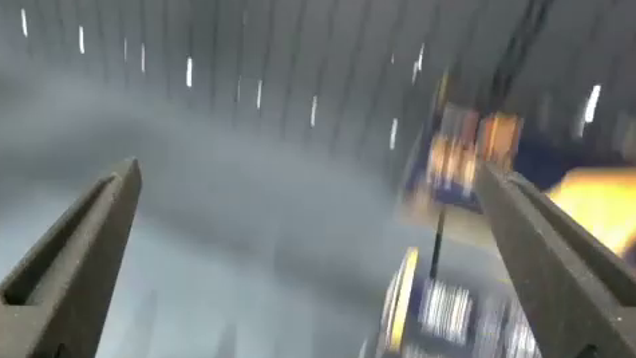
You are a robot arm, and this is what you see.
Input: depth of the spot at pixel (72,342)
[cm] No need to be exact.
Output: 8 centimeters
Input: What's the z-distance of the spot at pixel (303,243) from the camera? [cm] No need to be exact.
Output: 34 centimeters
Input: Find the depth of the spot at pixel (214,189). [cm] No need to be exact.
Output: 37 centimeters
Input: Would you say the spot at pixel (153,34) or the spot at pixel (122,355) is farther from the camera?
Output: The spot at pixel (153,34)
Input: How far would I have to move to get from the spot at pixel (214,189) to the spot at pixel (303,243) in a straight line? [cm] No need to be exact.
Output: 9 centimeters
